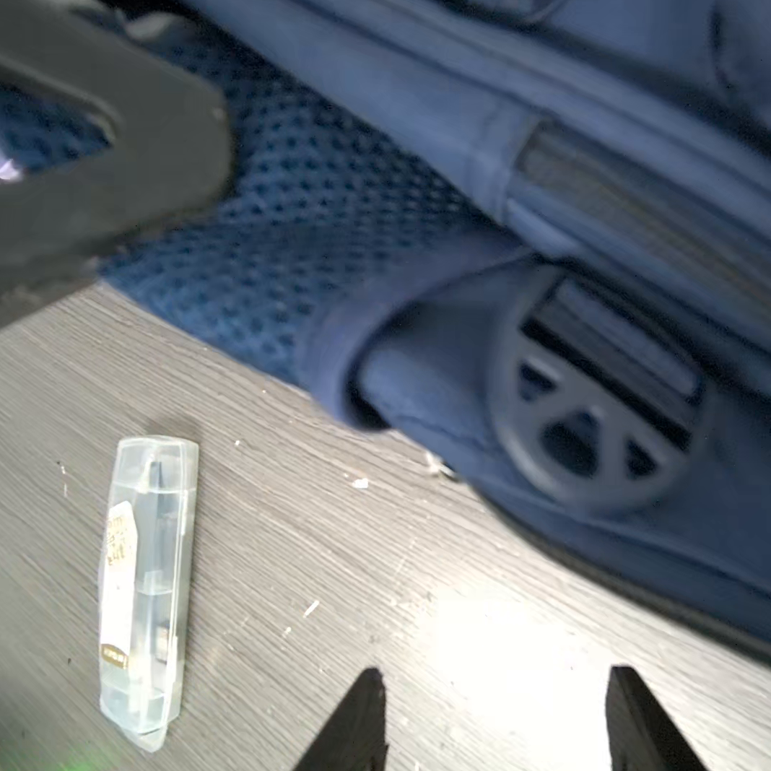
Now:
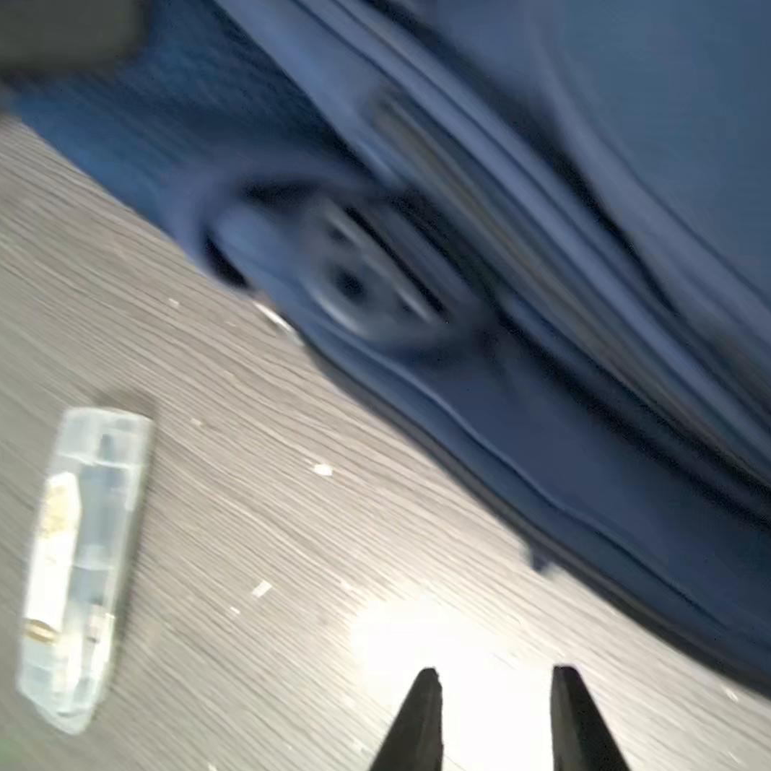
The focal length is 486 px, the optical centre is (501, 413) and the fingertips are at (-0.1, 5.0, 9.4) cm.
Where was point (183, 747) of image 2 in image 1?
[251, 764]
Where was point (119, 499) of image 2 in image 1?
[173, 525]
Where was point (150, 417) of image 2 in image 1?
[195, 441]
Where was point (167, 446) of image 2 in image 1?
[212, 468]
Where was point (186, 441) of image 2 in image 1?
[229, 462]
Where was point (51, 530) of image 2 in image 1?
[114, 559]
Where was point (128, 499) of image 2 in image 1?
[182, 524]
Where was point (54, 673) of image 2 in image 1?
[130, 694]
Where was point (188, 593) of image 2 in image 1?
[244, 614]
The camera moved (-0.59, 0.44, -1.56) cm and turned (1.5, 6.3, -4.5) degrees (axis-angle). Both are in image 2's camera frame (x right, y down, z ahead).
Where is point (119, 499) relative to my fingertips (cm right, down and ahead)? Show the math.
Same point in image 1: (173, 525)
Lens distortion: small
Without the rotation = (173, 525) rotated by (-1.5, -6.3, 4.5) degrees = (77, 518)
Disparity in x = 77 - 119 = -42 px
Pixels from centre = 77 - 501 = -424 px
Depth = (focal length * move right - pixels from centre * move ahead) / disparity = (486 * (-0.59) - (-424) * (-1.56)) / (-42) = (-286.74 - 661.44) / (-42) = -948.18 / (-42) = 22.6 cm
Right of the camera ~ -17.8 cm
Down from the camera ~ 3.7 cm
From the fingertips = (right, down, depth) - fingertips = (-17.8, 3.7, 22.6) - (-0.1, 5.0, 9.4) = (-17.7, -1.3, 13.2) cm
If I closed now, would that point be between the fingertips? no
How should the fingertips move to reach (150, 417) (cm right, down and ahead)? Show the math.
Same point in image 1: (195, 441)
Lens distortion: small
Without the rotation = (195, 441) rotated by (-1.5, -6.3, 4.5) degrees = (112, 428)
Disparity in x = 112 - 150 = -38 px
Pixels from centre = 112 - 501 = -389 px
Depth = (focal length * move right - pixels from centre * move ahead) / disparity = (486 * (-0.59) - (-389) * (-1.56)) / (-38) = (-286.74 - 606.84) / (-38) = -893.58 / (-38) = 23.5 cm
Right of the camera = (x - centre x) * depth / focal length = (150 - 501) * 23.5 / 486 = -17.0 cm
Down from the camera = (y - centre y) * depth / focal length = (417 - 413) * 23.5 / 486 = 0.2 cm
From the fingertips = (right, down, depth) - fingertips = (-17.0, 0.2, 23.5) - (-0.1, 5.0, 9.4) = (-16.9, -4.8, 14.1) cm
If I closed now, would that point be between the fingertips? no
